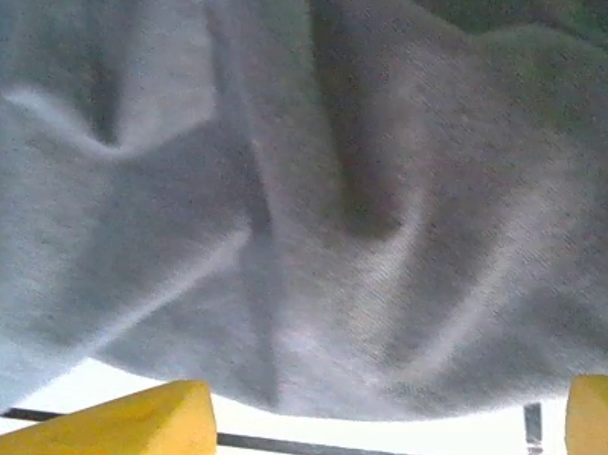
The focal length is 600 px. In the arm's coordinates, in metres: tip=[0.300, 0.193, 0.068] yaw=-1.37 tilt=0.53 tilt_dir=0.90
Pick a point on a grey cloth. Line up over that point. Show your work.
Grey cloth: at (489, 169)
Where the gripper would land: (451, 336)
Offset right in the picture ≈ 0.009 m
Offset up in the picture ≈ 0.036 m
Picture right, in the arm's axes = (cos(yaw), sin(yaw)) = (cos(-1.37), sin(-1.37)) = (0.199, -0.980)
Picture up, in the arm's axes = (-sin(yaw), cos(yaw)) = (0.980, 0.199)
Move = offset right × picture right + offset up × picture up = 0.009 × (0.199, -0.980) + 0.036 × (0.980, 0.199) = (0.037, -0.002) m
Target = tip + move = (0.300, 0.193) + (0.037, -0.002) = (0.337, 0.191) m
Length of the move = √(0.037² + (-0.002)²) = 0.037 m
Lined up already (within 0.02 m)? 0.037 ≥ 0.02, so no
